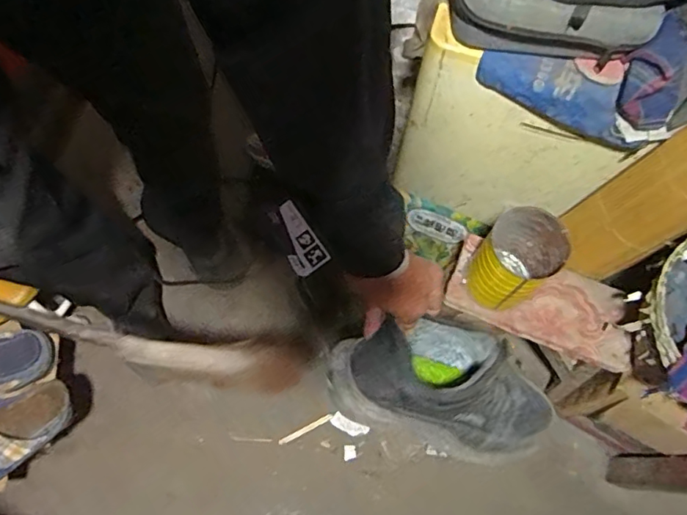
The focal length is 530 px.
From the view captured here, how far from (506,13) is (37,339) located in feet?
2.83

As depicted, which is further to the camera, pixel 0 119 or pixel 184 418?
pixel 184 418

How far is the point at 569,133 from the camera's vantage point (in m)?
0.73

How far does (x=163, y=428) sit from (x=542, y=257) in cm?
75.1

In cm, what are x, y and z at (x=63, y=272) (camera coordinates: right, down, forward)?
(-45.6, 2.4, 86.2)

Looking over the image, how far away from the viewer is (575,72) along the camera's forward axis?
652 mm

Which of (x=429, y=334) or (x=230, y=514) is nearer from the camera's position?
(x=429, y=334)

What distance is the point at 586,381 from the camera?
2.938ft

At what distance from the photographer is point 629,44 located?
614 millimetres

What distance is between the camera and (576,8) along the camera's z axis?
57.9 centimetres

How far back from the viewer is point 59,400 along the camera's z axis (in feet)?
2.86

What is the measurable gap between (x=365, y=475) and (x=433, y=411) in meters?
0.55

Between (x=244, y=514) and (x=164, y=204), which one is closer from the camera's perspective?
(x=244, y=514)

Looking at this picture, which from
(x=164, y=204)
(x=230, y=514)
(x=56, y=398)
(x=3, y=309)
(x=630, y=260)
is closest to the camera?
(x=3, y=309)

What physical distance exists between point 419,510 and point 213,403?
0.44 metres

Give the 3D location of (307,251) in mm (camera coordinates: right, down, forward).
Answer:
(-29, -4, 428)

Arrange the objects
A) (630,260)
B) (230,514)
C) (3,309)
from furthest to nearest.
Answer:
1. (230,514)
2. (630,260)
3. (3,309)

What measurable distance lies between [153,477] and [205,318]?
1.018ft

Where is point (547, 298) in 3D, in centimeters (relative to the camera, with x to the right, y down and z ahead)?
(31.0, 6.2, 80.6)

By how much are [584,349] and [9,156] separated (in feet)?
2.59

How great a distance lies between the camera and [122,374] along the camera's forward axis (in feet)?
3.38

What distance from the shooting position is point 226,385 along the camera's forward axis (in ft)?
2.11

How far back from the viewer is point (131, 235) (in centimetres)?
116.4
